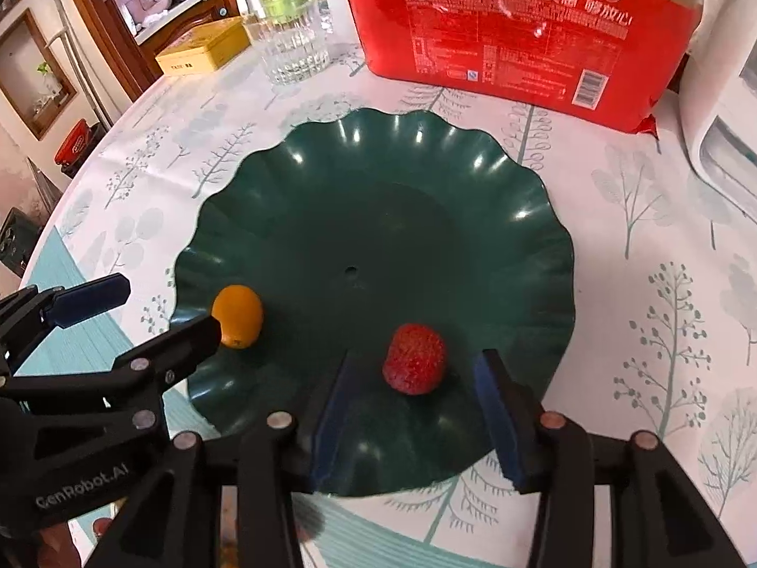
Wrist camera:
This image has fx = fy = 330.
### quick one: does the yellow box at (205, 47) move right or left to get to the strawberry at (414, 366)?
right

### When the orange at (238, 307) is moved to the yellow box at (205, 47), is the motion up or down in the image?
up

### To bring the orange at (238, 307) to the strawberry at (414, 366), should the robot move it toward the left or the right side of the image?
right

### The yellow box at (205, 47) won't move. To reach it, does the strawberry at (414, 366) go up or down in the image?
up

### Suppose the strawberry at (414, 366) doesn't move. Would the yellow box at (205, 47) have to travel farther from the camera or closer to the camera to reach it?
closer

